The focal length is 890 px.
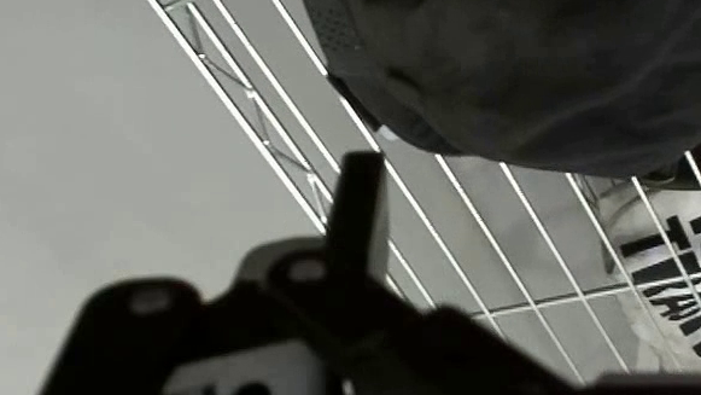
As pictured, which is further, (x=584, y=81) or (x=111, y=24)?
(x=111, y=24)

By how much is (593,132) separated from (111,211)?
548 millimetres

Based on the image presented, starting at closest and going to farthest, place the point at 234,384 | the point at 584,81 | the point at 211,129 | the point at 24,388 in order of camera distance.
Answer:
the point at 234,384 → the point at 584,81 → the point at 24,388 → the point at 211,129

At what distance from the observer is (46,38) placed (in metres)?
0.775

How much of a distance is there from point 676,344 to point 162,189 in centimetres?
50.6

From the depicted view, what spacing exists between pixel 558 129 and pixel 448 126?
0.041m

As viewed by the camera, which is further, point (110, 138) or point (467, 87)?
point (110, 138)

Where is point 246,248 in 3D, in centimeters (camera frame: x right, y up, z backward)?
(-9.5, -4.6, -86.4)

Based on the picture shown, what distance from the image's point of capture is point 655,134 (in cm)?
31.2

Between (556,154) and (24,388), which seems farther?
(24,388)

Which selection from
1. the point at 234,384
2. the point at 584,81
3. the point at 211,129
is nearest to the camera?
the point at 234,384

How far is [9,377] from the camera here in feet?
2.275

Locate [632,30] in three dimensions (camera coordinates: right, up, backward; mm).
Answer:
(89, 52, -267)

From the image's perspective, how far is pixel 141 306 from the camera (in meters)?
0.111

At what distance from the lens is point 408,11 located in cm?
28.8

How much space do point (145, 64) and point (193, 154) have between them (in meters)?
0.093

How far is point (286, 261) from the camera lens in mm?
120

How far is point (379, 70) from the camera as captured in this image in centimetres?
33.5

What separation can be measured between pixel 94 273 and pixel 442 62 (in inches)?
20.66

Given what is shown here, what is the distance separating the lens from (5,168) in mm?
725

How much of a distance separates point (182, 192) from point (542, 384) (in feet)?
2.495

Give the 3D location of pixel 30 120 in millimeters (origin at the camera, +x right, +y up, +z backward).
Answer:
(-254, 64, -748)

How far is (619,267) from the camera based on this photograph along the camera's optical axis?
2.570 ft
